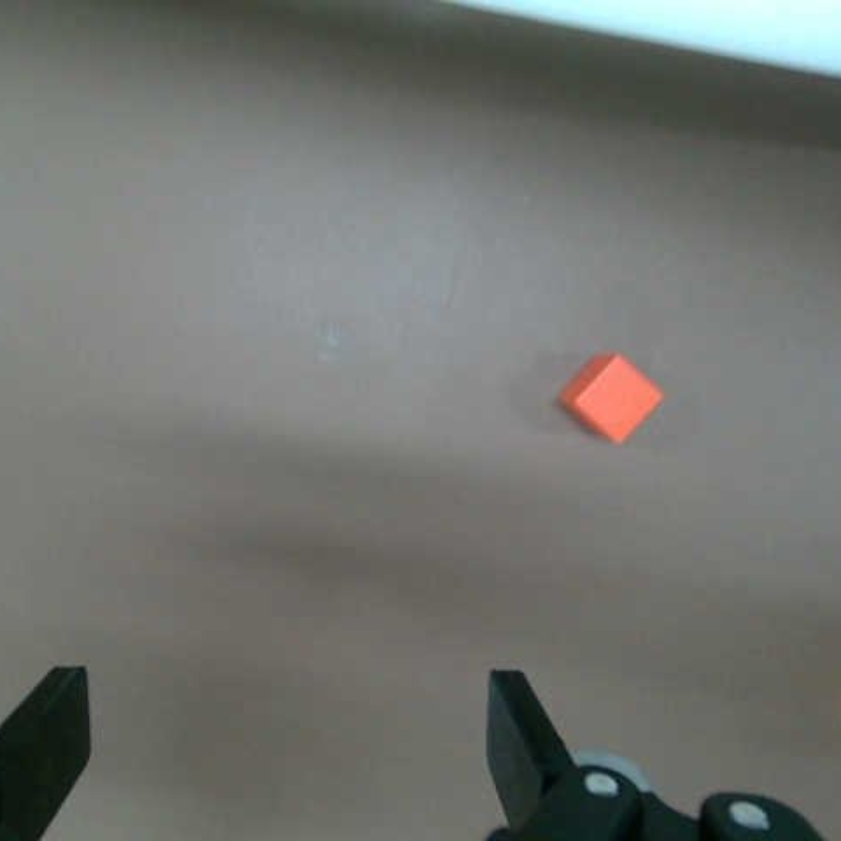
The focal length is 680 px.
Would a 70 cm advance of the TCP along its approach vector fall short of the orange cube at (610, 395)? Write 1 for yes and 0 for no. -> 0
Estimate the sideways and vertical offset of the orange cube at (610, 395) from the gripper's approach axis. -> Shift 22.2 cm right and 5.6 cm up.
